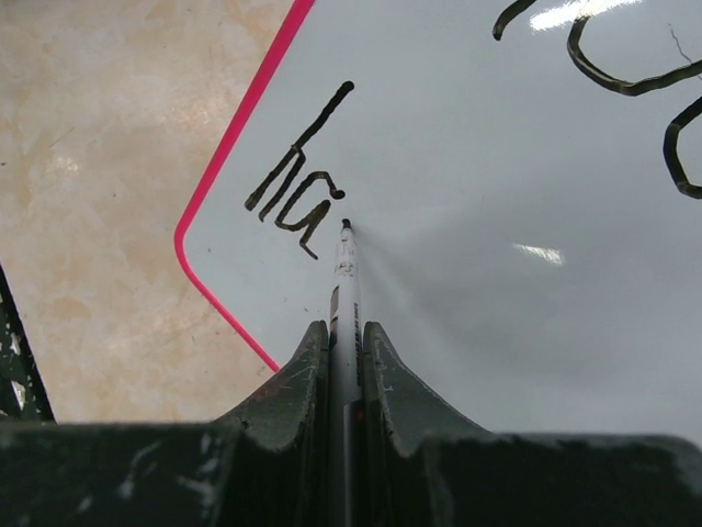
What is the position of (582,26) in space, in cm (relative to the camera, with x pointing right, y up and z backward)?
(6.3, 6.4, -12.5)

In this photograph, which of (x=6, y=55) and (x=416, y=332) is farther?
(x=6, y=55)

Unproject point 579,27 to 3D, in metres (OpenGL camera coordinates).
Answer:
(0.062, 0.063, -0.125)

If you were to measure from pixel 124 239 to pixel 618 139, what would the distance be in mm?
270

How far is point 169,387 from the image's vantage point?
0.290 m

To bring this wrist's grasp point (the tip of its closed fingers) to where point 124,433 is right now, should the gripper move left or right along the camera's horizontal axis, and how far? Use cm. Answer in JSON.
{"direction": "left", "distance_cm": 1.6}

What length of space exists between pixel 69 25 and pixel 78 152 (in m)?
0.081

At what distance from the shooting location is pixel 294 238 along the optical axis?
210 mm

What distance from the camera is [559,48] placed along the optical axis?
0.130 meters

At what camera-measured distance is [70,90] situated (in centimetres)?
29.9

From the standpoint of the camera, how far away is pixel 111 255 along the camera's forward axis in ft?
0.963

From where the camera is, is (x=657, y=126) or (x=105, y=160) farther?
(x=105, y=160)

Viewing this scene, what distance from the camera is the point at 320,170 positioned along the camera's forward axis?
18.8cm

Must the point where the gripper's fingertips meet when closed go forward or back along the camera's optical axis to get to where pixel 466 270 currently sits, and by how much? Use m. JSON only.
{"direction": "forward", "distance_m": 0.030}

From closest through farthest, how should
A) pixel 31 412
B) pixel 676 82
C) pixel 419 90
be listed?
pixel 676 82 < pixel 419 90 < pixel 31 412

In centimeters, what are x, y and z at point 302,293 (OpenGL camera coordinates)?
(-2.3, -1.4, -22.4)

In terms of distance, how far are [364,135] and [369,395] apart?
0.108m

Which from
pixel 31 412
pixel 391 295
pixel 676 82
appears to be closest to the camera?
pixel 676 82

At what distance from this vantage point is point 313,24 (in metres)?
0.157

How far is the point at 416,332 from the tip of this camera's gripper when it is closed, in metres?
0.061

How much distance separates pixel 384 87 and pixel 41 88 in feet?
0.826

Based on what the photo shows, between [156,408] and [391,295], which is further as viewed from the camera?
[156,408]

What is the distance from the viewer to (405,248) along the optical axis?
0.188 metres

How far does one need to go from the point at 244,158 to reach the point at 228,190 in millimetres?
21

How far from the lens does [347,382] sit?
10.3 cm

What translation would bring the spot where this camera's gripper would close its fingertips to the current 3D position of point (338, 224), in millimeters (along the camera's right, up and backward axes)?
(-6, 38, -48)

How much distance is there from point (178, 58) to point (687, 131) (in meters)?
0.283
